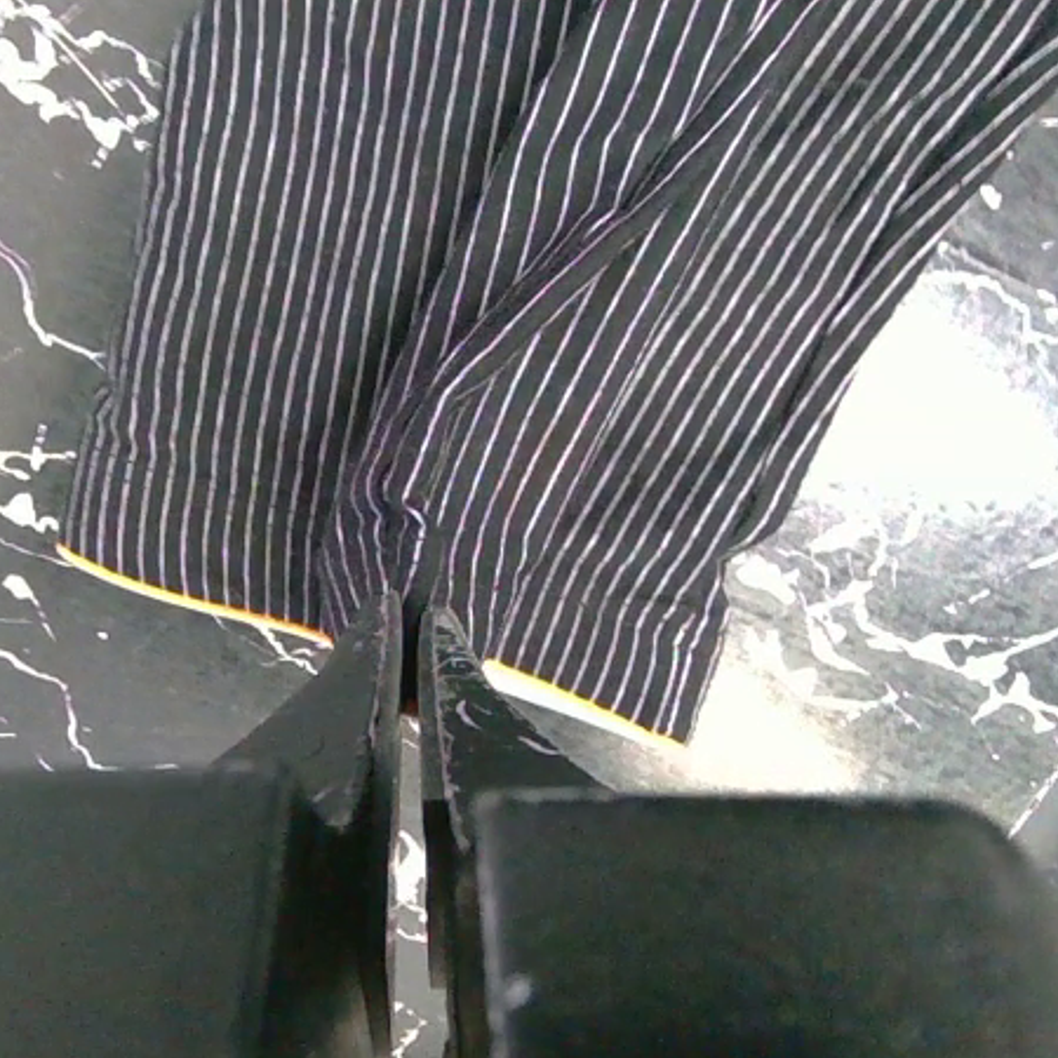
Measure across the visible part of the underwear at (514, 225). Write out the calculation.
Physical span ≈ 17.2 cm
Endpoints: (163, 126), (878, 328)
Span in pixels = √((878 - 163)² + (328 - 126)²) = 743 px
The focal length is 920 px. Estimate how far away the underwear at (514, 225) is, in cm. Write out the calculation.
Distance = focal length · physical span / span in pixels = 920 · 17.2 / 743 = 21.3 cm
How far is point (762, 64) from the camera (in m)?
0.19
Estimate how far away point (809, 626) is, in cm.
22.4
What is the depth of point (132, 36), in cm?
21.4
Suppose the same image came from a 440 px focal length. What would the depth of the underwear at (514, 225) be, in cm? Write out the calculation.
Distance = focal length · physical span / span in pixels = 440 · 17.2 / 743 = 10.2 cm
